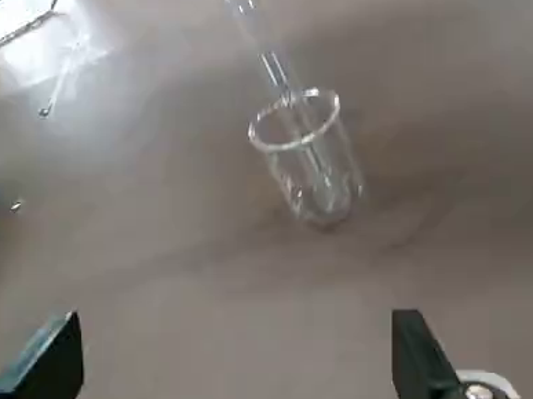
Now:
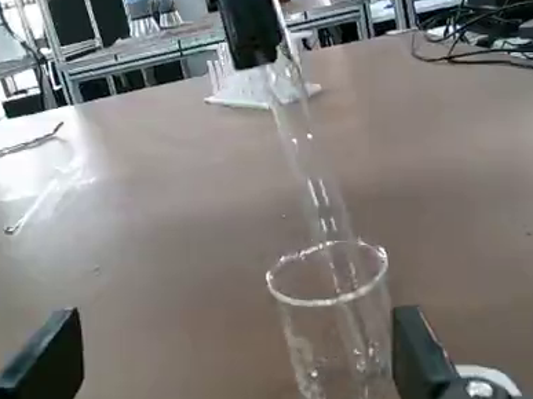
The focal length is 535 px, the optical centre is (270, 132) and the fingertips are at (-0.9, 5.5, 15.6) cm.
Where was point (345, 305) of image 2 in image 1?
[306, 147]
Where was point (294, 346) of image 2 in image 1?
[279, 178]
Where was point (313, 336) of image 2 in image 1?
[291, 169]
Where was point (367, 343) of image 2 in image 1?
[322, 172]
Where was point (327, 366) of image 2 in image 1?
[304, 189]
